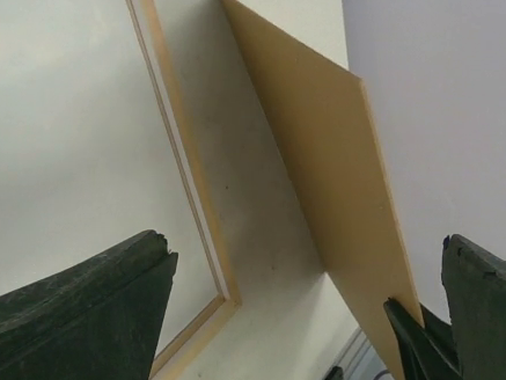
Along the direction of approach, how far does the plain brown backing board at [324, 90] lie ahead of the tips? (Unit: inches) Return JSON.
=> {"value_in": 6.5}
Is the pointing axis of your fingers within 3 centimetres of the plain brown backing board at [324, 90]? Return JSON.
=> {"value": false}
